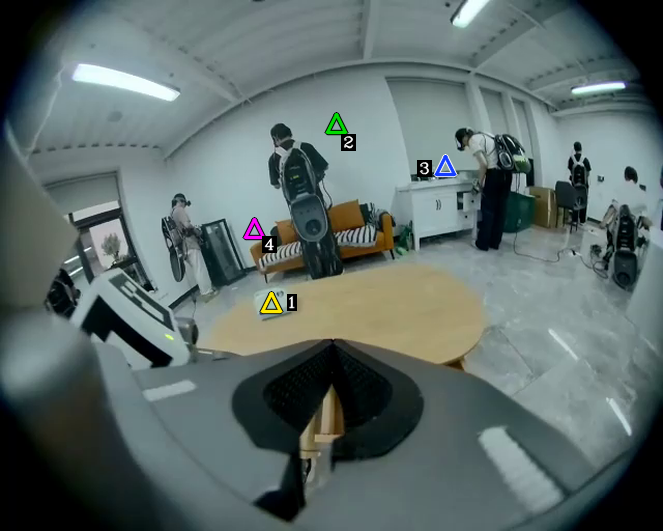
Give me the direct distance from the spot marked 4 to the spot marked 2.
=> Just about 1.88 m.
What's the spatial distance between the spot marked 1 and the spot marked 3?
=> Around 2.76 m.
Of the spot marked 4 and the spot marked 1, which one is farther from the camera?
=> The spot marked 4 lies farther out.
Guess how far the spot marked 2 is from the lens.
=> 1.63 m.
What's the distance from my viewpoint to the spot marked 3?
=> Close to 1.79 m.
